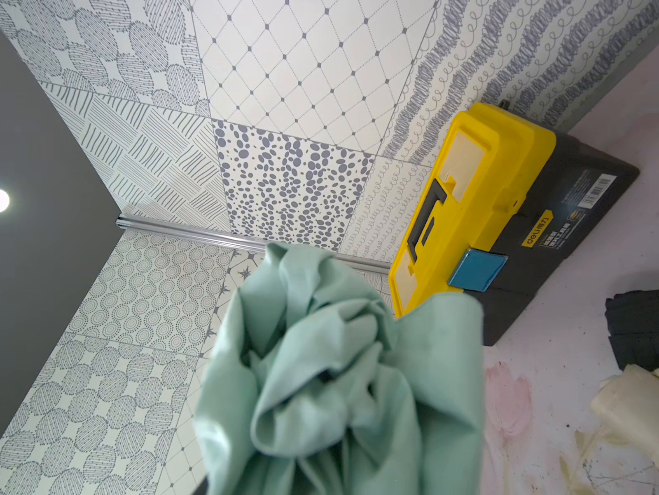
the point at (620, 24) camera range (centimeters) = 37
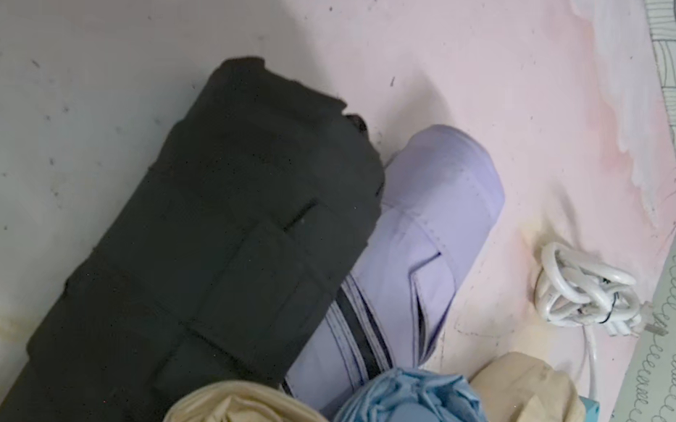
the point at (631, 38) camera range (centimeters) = 43
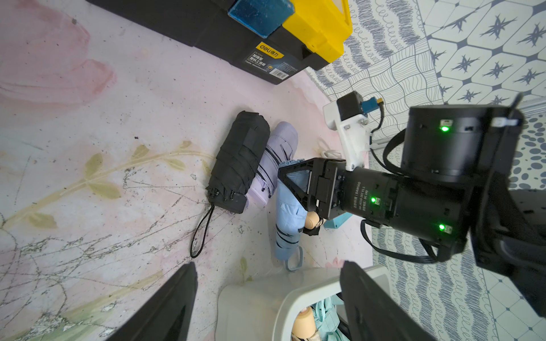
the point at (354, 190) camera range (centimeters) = 23
